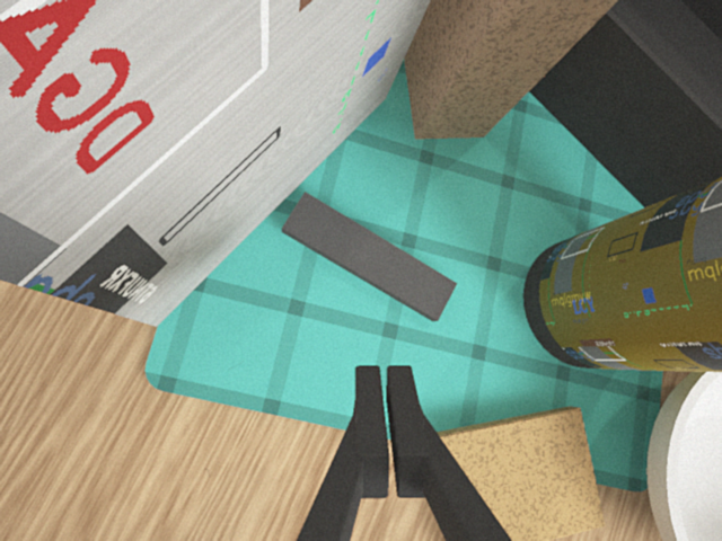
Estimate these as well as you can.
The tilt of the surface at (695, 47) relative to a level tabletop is 0°.
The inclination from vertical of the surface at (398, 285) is 90°.
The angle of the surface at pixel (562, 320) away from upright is 0°.
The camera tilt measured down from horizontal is 75°.
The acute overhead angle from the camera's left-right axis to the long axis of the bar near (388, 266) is 29°.
